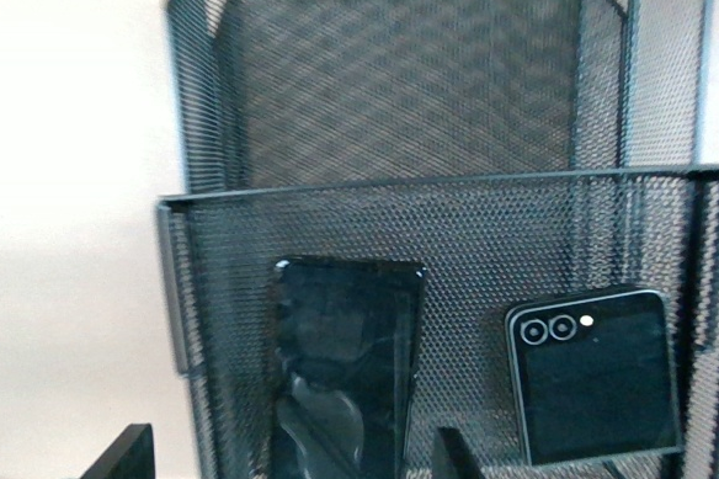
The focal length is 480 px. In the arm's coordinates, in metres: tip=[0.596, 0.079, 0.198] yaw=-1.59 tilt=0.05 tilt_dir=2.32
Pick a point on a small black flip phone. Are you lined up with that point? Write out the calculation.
Small black flip phone: at (596, 374)
Spot straight below the gripper: (310, 369)
Gap right in the picture ≈ 0.136 m
Gap up in the picture ≈ -0.002 m
Picture right, in the arm's axes = (cos(yaw), sin(yaw)) = (cos(-1.59), sin(-1.59)) = (-0.019, -1.000)
Picture up, in the arm's axes = (-sin(yaw), cos(yaw)) = (1.000, -0.019)
Move = gap right · picture right + gap up · picture up = 0.136 · (-0.019, -1.000) + (-0.002) · (1.000, -0.019) = (-0.005, -0.136) m
New position = tip + move = (0.596, 0.079) + (-0.005, -0.136) = (0.591, -0.057) m
Length of the move = √((-0.005)² + (-0.136)²) = 0.136 m
Lined up (within 0.02 m)? 0.136 ≥ 0.02, so no
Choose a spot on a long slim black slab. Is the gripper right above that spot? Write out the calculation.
Long slim black slab: at (344, 399)
Spot straight below the gripper: (310, 369)
Gap right in the picture ≈ 0.016 m
Gap up in the picture ≈ -0.015 m
Picture right, in the arm's axes = (cos(yaw), sin(yaw)) = (cos(-1.59), sin(-1.59)) = (-0.019, -1.000)
Picture up, in the arm's axes = (-sin(yaw), cos(yaw)) = (1.000, -0.019)
Move = gap right · picture right + gap up · picture up = 0.016 · (-0.019, -1.000) + (-0.015) · (1.000, -0.019) = (-0.015, -0.016) m
New position = tip + move = (0.596, 0.079) + (-0.015, -0.016) = (0.581, 0.063) m
Length of the move = √((-0.015)² + (-0.016)²) = 0.022 m
Lined up (within 0.02 m)? 0.022 ≥ 0.02, so no
